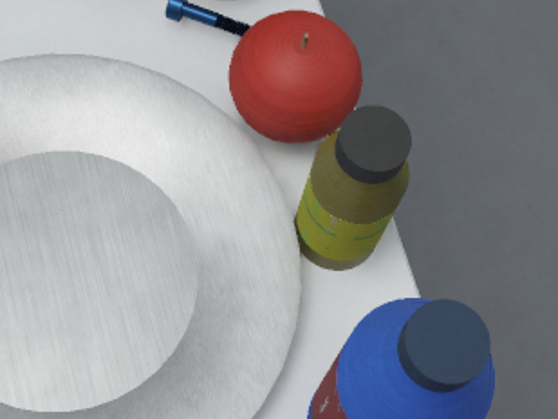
distance from the bottle at pixel column 354, row 188 to the bolt at pixel column 201, row 15 is roughly 16 cm
Point column 405, row 215 sits 161 cm from the camera.
In this image, the depth of point column 121, row 158 is roughly 56 cm.
The image puts the bolt at pixel column 201, row 15 at a depth of 59 cm.
The bottle at pixel column 354, row 188 is at a depth of 48 cm.
By my estimate, point column 145, row 161 is 56 cm from the camera.
